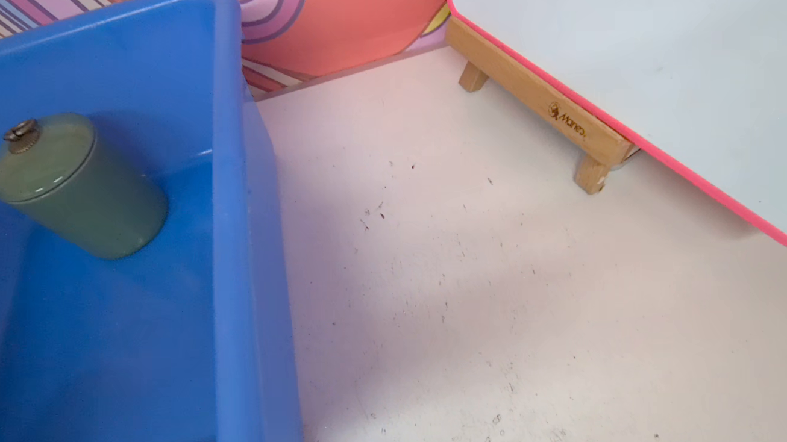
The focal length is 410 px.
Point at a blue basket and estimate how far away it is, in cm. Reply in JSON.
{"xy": [84, 377], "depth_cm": 31.4}
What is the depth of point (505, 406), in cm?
26.8
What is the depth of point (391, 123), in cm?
39.8
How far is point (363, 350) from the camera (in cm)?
29.7
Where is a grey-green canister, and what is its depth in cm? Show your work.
Position in the image: (56, 172)
Edges: (52, 230), (106, 143)
Size in pixels = √((106 − 52)² + (230 − 143)²) = 102 px
Real size ≈ 7.8 cm
Distance = focal length × real size ÷ size in pixels = 410 × 7.8 ÷ 102 = 31.4 cm
